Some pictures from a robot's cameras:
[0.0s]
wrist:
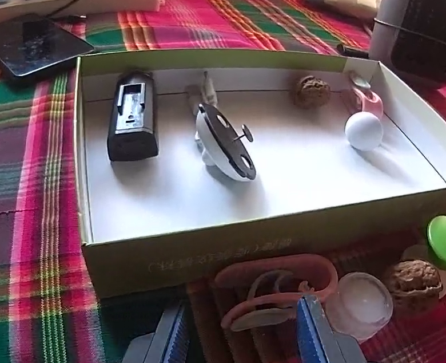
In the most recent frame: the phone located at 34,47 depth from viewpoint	260 millimetres
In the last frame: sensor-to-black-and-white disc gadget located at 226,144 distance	165 millimetres
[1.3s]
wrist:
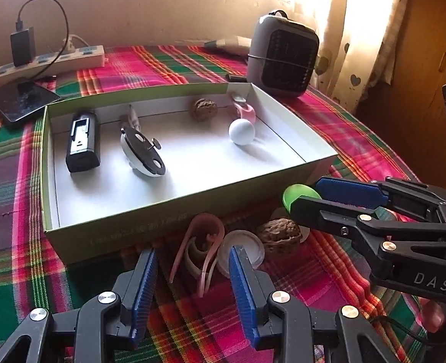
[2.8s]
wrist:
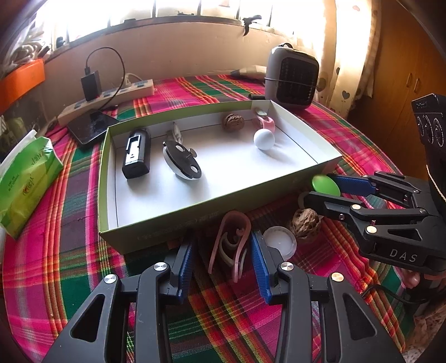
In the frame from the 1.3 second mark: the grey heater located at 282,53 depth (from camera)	316 millimetres
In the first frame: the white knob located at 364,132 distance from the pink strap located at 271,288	135 millimetres
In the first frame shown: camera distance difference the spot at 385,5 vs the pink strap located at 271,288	168 millimetres
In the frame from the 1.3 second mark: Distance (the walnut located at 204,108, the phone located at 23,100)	235 millimetres
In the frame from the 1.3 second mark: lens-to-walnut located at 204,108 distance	235 millimetres
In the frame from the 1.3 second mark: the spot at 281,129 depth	265 millimetres
